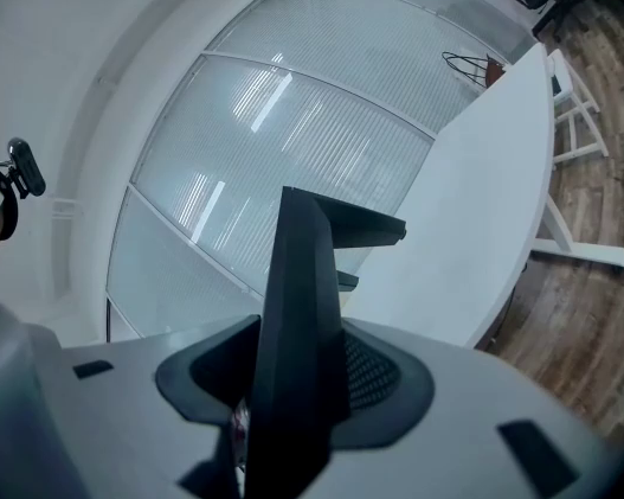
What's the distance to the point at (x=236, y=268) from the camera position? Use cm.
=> 83 centimeters or so.
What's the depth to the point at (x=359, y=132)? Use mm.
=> Approximately 701 millimeters.
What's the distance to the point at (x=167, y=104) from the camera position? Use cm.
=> The camera is 72 centimeters from the point at (x=167, y=104).
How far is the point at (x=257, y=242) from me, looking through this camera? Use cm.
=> Its depth is about 80 centimeters.
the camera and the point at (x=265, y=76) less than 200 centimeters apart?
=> yes
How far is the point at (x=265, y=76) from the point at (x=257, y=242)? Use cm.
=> Somewhere around 88 centimeters.
